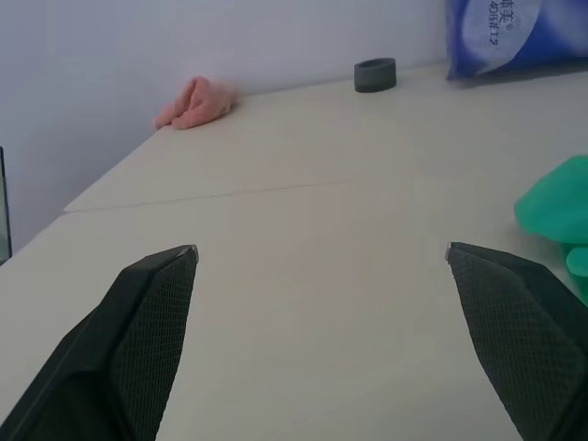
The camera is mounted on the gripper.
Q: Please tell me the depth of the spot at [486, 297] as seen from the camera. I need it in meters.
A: approximately 0.082 meters
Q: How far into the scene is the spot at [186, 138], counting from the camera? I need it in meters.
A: approximately 0.553 meters
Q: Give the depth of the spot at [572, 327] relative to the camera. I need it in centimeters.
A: approximately 5.9 centimeters
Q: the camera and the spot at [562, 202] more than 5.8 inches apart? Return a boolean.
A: true
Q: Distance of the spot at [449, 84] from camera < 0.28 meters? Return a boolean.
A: false
